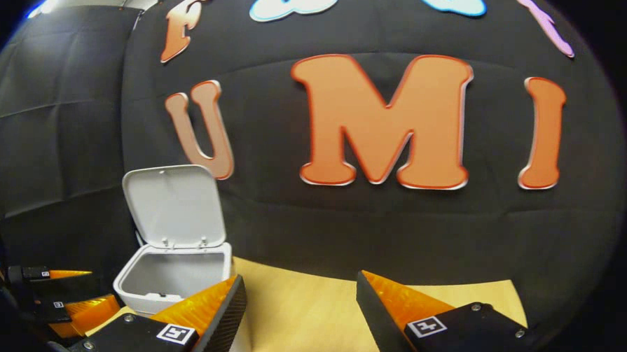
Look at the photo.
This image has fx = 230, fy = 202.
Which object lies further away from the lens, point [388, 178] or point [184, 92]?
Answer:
My answer is point [184, 92].
